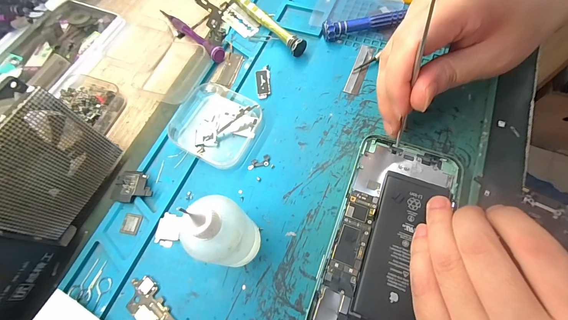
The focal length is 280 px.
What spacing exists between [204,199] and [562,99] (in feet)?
3.52

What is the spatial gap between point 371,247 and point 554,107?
1.01m

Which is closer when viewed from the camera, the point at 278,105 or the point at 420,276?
the point at 420,276

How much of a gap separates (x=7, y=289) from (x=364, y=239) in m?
0.23

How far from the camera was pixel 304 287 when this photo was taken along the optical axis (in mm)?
183

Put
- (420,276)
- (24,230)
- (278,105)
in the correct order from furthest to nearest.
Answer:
(278,105)
(24,230)
(420,276)

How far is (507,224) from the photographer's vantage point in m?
0.15

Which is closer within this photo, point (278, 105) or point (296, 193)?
point (296, 193)

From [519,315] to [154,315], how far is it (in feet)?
0.65

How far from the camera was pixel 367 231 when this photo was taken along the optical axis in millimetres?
189

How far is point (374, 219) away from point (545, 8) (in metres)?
0.16

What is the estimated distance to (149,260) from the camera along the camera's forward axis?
19.5 cm

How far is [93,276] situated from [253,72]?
205 mm

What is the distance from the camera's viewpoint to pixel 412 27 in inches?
6.08

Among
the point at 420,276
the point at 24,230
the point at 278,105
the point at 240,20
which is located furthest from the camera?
the point at 240,20

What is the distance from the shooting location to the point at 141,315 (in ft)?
0.59

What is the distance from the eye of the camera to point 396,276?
17.6 centimetres

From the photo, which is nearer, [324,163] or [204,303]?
[204,303]

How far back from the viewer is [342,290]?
17.4 centimetres

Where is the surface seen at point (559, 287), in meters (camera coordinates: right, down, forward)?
(0.118, 0.054, 0.118)

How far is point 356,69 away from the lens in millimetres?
249

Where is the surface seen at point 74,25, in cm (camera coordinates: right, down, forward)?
(-23.3, -15.0, 30.7)

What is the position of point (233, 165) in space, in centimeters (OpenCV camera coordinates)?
(-4.0, 0.5, 22.2)
